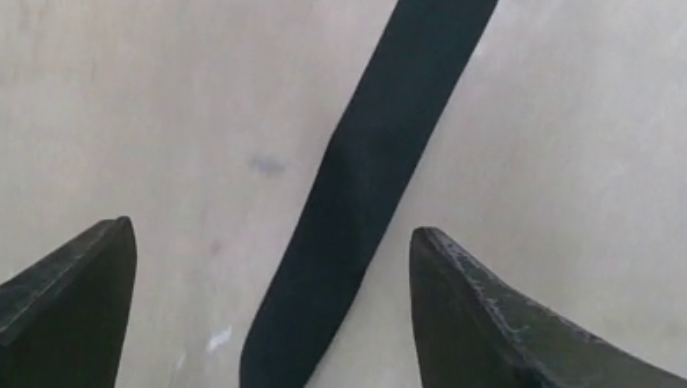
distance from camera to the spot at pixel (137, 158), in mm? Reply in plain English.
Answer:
Maybe 223 mm.
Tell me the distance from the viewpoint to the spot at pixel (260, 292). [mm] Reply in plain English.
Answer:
222 mm or so.
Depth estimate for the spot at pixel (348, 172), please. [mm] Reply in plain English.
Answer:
215 mm.
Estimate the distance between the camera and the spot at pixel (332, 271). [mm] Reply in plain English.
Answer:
Estimated at 219 mm.
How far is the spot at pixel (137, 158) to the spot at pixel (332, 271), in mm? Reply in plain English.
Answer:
Approximately 66 mm.
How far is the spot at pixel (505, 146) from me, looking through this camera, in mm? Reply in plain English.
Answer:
Estimated at 208 mm.
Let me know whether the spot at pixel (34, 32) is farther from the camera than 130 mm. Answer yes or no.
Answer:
Yes.
